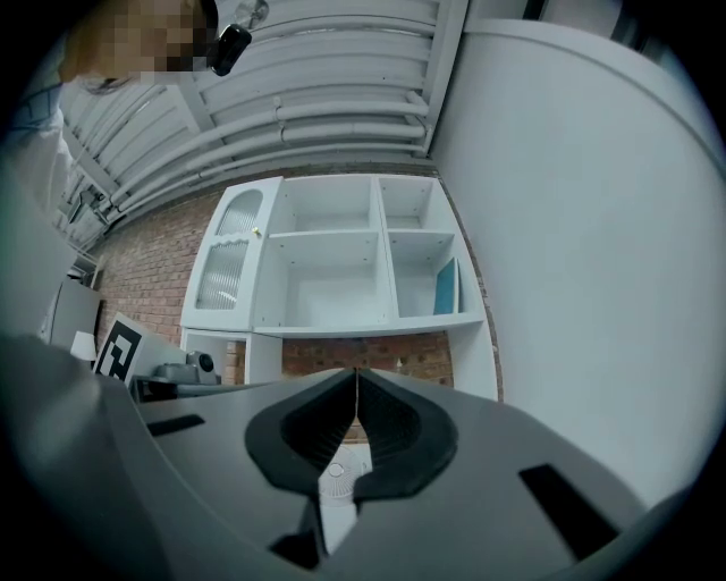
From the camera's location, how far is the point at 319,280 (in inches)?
29.92

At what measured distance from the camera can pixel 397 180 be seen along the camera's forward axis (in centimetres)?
69.5

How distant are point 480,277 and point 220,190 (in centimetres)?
204.5

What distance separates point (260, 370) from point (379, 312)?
44.1cm

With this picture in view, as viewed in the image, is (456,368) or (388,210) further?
(388,210)

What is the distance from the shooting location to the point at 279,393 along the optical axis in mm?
76

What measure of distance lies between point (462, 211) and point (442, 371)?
3.162 feet

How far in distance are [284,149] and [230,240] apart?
1.036m

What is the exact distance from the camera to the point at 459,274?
1.861 ft

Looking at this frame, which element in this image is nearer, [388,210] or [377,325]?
[377,325]

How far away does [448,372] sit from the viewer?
0.688 meters

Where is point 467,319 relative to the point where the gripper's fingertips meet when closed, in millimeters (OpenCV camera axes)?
(329, 48, 360)

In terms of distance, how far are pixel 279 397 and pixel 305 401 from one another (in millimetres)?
14

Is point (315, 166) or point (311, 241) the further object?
point (315, 166)

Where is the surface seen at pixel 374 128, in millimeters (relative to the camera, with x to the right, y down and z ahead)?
(91, -1082, 933)

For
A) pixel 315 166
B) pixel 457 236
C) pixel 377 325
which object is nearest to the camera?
pixel 377 325

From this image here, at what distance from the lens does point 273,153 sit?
104.1 centimetres

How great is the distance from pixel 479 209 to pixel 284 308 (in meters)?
1.135

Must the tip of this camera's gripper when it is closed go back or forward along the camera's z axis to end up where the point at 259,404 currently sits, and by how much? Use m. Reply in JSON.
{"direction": "back", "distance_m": 0.045}

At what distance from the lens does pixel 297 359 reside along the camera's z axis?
69.7cm

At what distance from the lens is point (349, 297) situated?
736 mm

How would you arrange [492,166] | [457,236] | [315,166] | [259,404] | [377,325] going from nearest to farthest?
1. [259,404]
2. [377,325]
3. [457,236]
4. [492,166]
5. [315,166]

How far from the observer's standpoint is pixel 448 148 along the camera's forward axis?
0.988m

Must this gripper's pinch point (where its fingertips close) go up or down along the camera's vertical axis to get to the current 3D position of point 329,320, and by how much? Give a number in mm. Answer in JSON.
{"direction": "down", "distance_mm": 91}

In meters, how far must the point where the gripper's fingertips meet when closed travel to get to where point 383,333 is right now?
0.416

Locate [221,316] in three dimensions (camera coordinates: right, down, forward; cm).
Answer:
(-42.0, 9.0, 42.9)

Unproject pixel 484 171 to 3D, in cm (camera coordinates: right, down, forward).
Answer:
(66.8, -61.9, 70.9)
